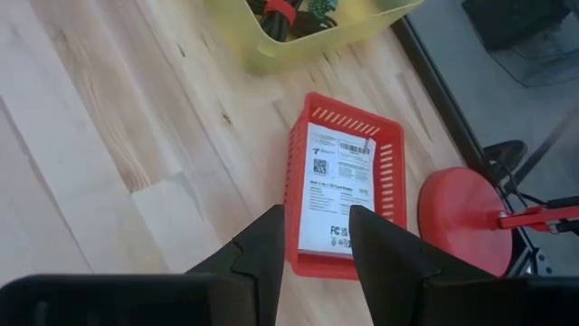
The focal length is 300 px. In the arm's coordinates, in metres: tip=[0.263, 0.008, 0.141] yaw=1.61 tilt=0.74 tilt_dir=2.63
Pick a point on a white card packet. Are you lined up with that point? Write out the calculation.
White card packet: pixel (336, 188)
Going straight down, the gripper lands at: (221, 228)
Error right in the image ≈ 0.096 m
Error up in the image ≈ 0.036 m
Image right, in the arm's axes = (cos(yaw), sin(yaw)) = (cos(1.61), sin(1.61)) = (-0.039, 0.999)
Image up, in the arm's axes = (-sin(yaw), cos(yaw)) = (-0.999, -0.039)
Move = error right * image right + error up * image up = 0.096 * (-0.039, 0.999) + 0.036 * (-0.999, -0.039) = (-0.040, 0.095) m
New position = tip + move = (0.263, 0.008) + (-0.040, 0.095) = (0.223, 0.103) m
Length of the move = sqrt((-0.040)^2 + 0.095^2) = 0.103 m
Lined up (within 0.02 m)? 0.103 >= 0.02, so no
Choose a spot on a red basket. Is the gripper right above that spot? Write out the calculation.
Red basket: pixel (393, 177)
Going straight down, the gripper lands at: (221, 228)
Error right in the image ≈ 0.157 m
Error up in the image ≈ 0.051 m
Image right, in the arm's axes = (cos(yaw), sin(yaw)) = (cos(1.61), sin(1.61)) = (-0.039, 0.999)
Image up, in the arm's axes = (-sin(yaw), cos(yaw)) = (-0.999, -0.039)
Move = error right * image right + error up * image up = 0.157 * (-0.039, 0.999) + 0.051 * (-0.999, -0.039) = (-0.057, 0.155) m
New position = tip + move = (0.263, 0.008) + (-0.057, 0.155) = (0.206, 0.163) m
Length of the move = sqrt((-0.057)^2 + 0.155^2) = 0.165 m
Lined up (within 0.02 m)? 0.165 >= 0.02, so no
